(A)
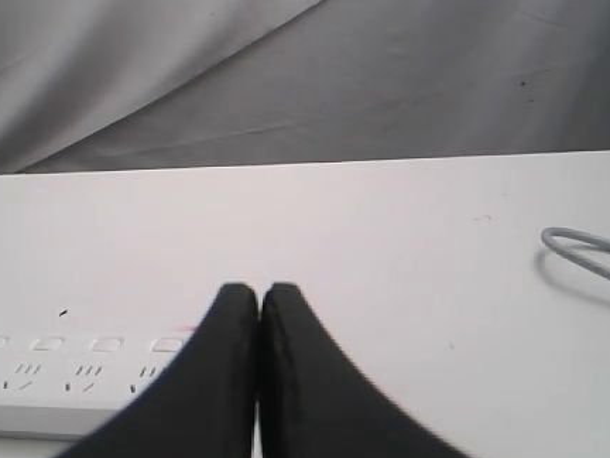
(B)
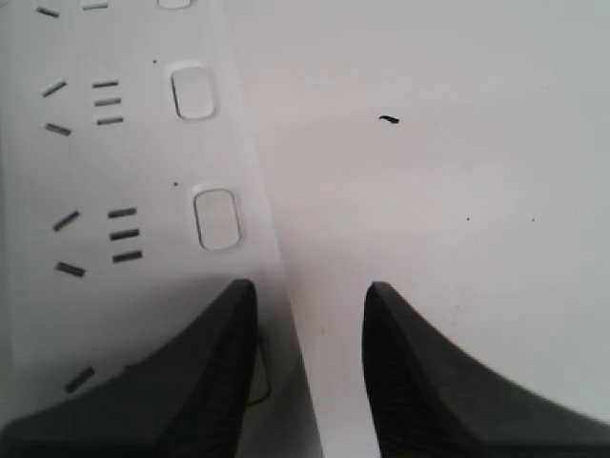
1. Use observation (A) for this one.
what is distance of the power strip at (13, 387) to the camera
41.3 centimeters
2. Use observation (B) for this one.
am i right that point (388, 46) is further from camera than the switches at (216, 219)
yes
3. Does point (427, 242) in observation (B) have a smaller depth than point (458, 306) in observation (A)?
yes
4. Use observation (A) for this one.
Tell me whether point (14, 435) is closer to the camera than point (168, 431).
no
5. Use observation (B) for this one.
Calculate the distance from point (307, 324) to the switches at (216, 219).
5.1 centimeters
